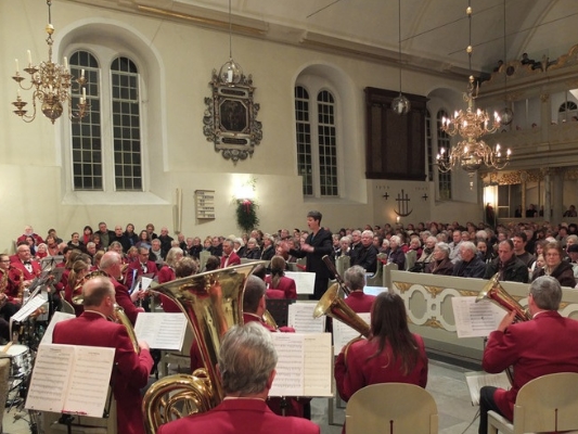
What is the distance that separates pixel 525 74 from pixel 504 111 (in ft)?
9.74

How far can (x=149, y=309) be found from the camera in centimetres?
771

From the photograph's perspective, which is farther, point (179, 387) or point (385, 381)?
point (385, 381)

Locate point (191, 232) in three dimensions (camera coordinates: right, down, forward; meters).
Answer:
(-2.57, 0.41, 14.17)

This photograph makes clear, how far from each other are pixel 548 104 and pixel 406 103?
6.12 m

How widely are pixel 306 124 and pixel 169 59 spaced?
5.30 m

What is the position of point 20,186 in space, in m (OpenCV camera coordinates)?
(-5.97, -0.69, 11.89)

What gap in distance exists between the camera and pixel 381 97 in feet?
59.2

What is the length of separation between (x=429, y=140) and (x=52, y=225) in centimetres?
1414

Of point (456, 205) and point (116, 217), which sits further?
point (456, 205)

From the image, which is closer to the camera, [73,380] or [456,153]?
[73,380]

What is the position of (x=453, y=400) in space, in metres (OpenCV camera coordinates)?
(1.49, 1.66, 4.88)

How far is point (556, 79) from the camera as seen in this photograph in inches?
718

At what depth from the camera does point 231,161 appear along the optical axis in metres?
15.0

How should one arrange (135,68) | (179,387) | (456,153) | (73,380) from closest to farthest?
(179,387) → (73,380) → (456,153) → (135,68)

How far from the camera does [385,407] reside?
2.60 metres

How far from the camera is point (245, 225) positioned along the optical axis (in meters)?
14.8

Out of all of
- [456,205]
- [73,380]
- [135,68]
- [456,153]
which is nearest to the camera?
[73,380]

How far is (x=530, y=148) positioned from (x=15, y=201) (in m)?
16.1

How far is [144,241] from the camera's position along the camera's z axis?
12447 millimetres

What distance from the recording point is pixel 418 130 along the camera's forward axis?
19.3m

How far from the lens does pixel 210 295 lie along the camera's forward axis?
85.7 inches

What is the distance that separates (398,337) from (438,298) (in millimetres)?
3573
